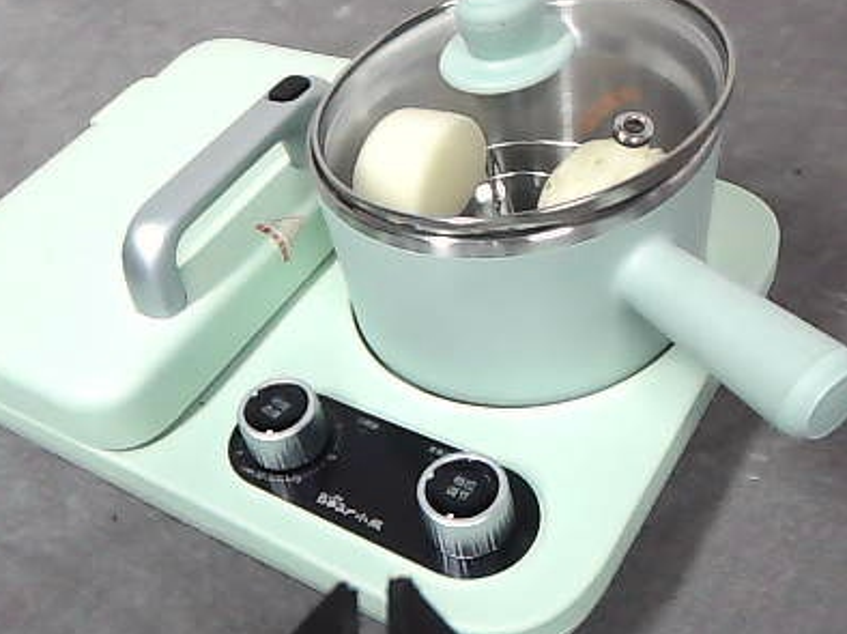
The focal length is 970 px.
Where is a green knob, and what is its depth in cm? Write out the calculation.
Location: (497, 26)
Endpoints: (453, 18), (570, 49)
Apparent size = sqrt((570 - 453)**2 + (49 - 18)**2) = 121 px
Real size ~ 4.2 cm
Distance = focal length * real size / apparent size = 970 * 4.2 / 121 = 33.7 cm
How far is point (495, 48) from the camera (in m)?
0.333
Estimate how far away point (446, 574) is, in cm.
33.5
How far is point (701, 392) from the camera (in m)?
0.372
